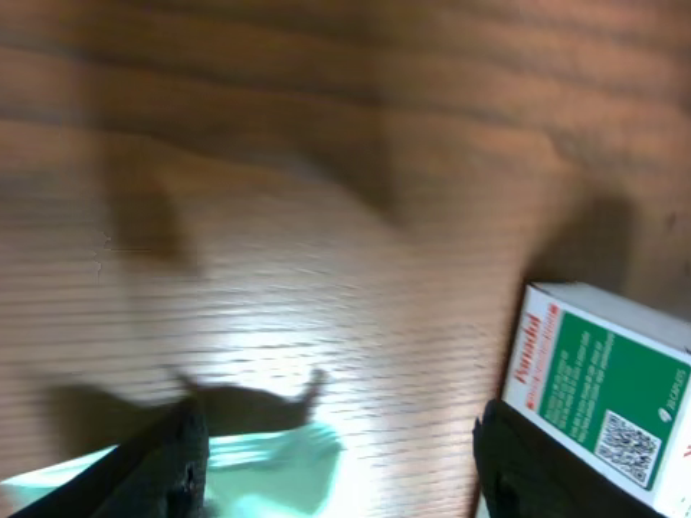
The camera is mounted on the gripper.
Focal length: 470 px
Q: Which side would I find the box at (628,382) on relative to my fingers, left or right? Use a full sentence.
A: Relative to my fingers, the box at (628,382) is on my right.
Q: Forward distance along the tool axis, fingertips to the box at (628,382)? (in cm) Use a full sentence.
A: The box at (628,382) lies ahead of the gripper tips, along the gripper axis, by 2.2 centimeters.
